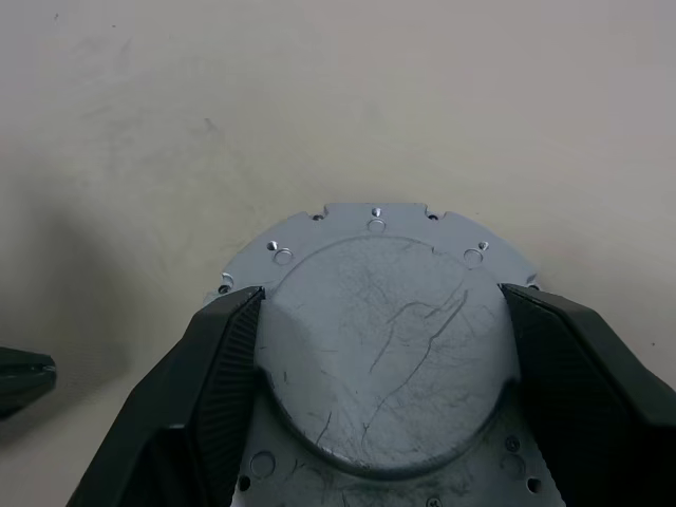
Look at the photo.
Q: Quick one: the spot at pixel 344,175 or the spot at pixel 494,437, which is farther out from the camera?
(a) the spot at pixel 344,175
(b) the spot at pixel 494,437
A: a
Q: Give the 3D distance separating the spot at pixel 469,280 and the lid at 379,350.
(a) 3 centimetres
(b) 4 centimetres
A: a
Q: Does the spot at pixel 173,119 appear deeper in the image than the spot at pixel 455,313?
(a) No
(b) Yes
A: b
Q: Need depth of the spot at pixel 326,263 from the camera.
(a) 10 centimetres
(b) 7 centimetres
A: a
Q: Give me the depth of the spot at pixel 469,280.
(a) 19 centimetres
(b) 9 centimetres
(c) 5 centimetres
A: b
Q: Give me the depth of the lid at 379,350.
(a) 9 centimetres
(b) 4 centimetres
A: a
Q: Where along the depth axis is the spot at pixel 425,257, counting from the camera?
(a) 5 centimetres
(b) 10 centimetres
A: b
